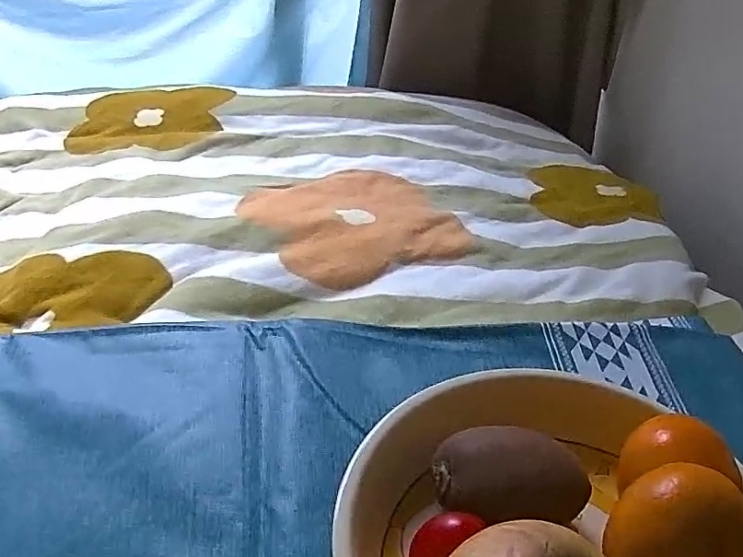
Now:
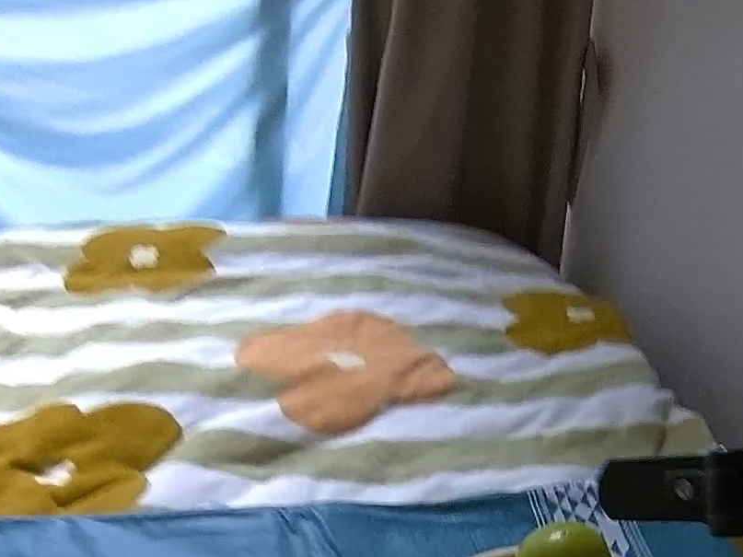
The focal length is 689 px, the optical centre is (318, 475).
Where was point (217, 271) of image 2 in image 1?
[225, 130]
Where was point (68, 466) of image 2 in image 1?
[48, 315]
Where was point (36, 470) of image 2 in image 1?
[16, 323]
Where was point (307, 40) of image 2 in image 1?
out of view
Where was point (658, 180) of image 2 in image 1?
[698, 66]
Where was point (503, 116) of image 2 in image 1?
out of view
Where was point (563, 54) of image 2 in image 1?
out of view
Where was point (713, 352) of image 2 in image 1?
out of view
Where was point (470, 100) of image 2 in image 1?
out of view
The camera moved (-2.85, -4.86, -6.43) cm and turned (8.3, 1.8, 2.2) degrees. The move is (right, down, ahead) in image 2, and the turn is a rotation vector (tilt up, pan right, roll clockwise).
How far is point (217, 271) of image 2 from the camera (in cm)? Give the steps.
In image 1: (225, 130)
Lens distortion: too large to triangulate
Depth by eye ≈ 112.2 cm
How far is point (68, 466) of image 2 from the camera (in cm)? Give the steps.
In image 1: (48, 315)
Lens distortion: too large to triangulate
Depth by eye ≈ 76.0 cm
